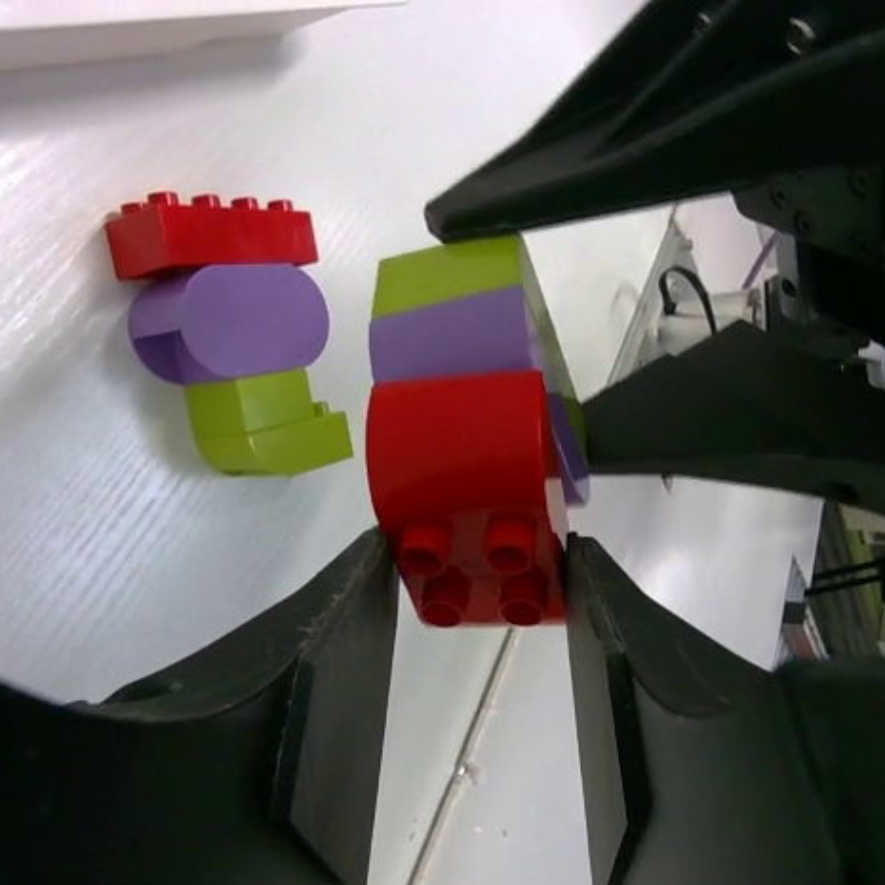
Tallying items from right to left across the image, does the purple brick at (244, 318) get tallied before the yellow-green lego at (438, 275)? No.
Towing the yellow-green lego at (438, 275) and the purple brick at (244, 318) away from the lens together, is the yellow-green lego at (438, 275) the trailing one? Yes.
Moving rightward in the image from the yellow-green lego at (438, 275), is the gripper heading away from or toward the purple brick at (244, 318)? Away from.
